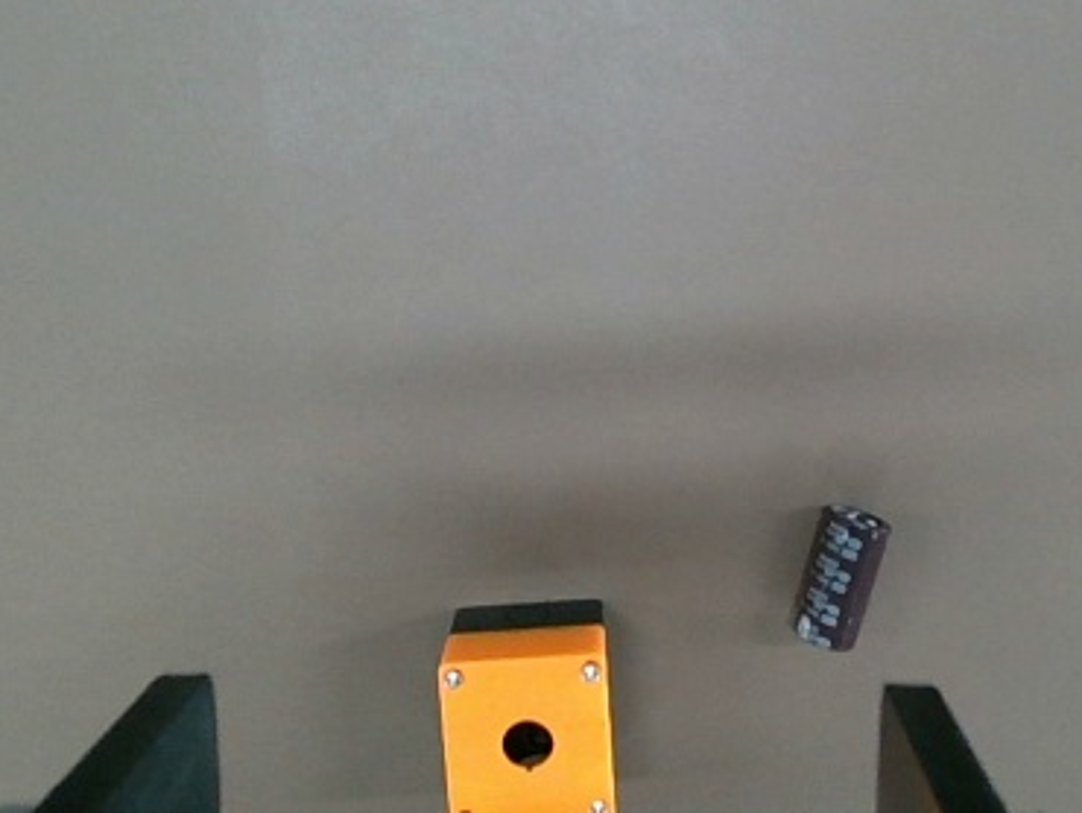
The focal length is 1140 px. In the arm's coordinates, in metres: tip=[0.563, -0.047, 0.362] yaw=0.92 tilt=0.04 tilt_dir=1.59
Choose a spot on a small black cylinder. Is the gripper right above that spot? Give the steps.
Small black cylinder: at (843, 574)
Going straight down, the gripper lands at: (576, 359)
Gap right in the picture ≈ 0.120 m
Gap up in the picture ≈ -0.097 m
Picture right, in the arm's axes = (cos(yaw), sin(yaw)) = (cos(0.92), sin(0.92)) = (0.606, 0.796)
Picture up, in the arm's axes = (-sin(yaw), cos(yaw)) = (-0.796, 0.606)
Move = gap right × picture right + gap up × picture up = 0.120 × (0.606, 0.796) + (-0.097) × (-0.796, 0.606) = (0.150, 0.037) m
Goal = tip + move = (0.563, -0.047) + (0.150, 0.037) = (0.713, -0.010) m
Length of the move = √(0.150² + 0.037²) = 0.154 m
Lined up (within 0.02 m)? 0.154 ≥ 0.02, so no
